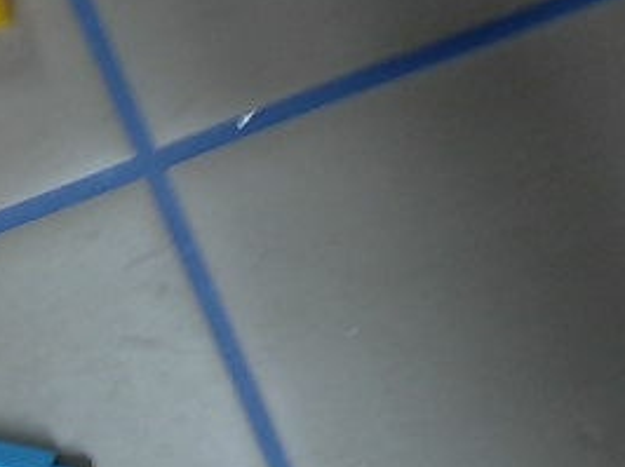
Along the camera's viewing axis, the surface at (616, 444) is 51 cm out.
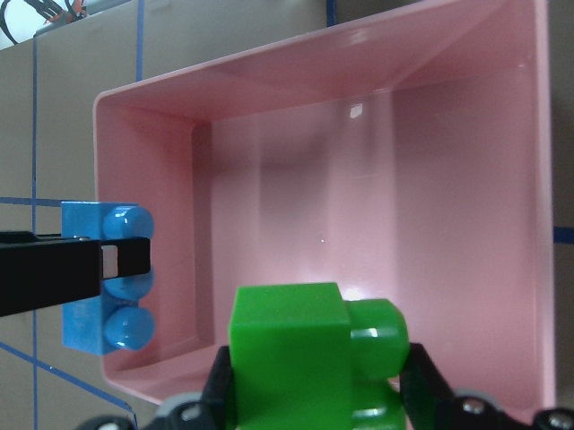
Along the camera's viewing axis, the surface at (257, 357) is 13 cm out.
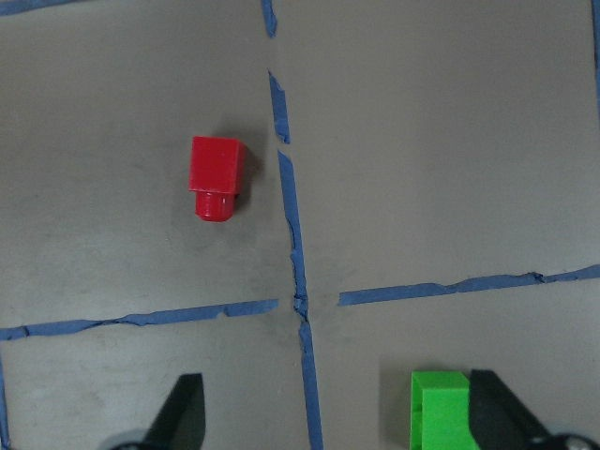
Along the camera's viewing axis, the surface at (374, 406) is 33 cm out.
